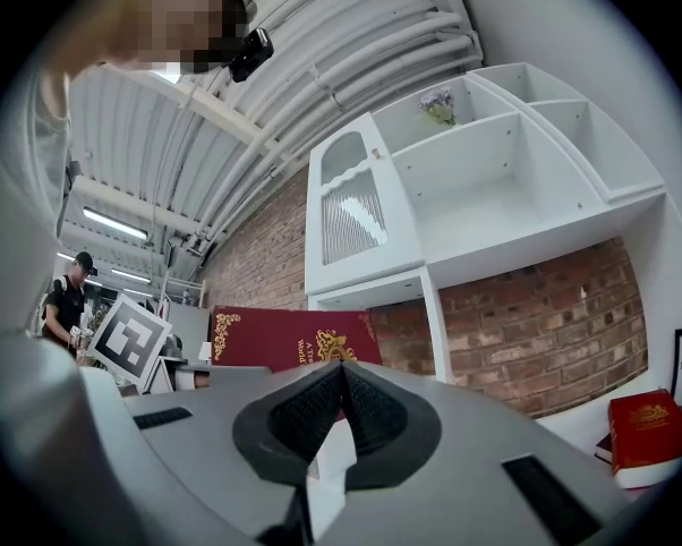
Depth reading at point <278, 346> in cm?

19 centimetres

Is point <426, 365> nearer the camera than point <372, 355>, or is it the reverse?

point <372, 355>

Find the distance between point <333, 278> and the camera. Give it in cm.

39 centimetres

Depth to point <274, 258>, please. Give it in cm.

123 centimetres

